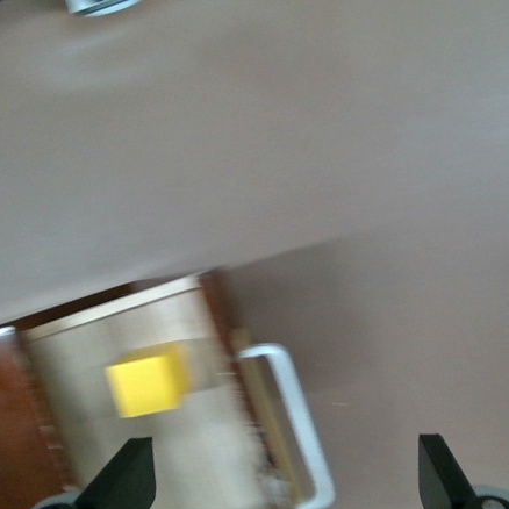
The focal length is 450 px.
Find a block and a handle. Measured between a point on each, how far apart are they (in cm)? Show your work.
Block: pixel (145, 385), depth ≈ 39.4 cm
Handle: pixel (301, 424), depth ≈ 42.2 cm
Offset in the image plane ≈ 14.3 cm
Depth offset = 42.2 - 39.4 = 2.8 cm
Distance = √(offset in the image plane² + depth offset²) = √(14.3² + 2.8²) = 14.6 cm
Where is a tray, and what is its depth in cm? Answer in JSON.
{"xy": [191, 477], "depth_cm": 44.2}
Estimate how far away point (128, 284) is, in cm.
54.5
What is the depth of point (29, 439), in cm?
35.4
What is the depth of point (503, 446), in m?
0.546
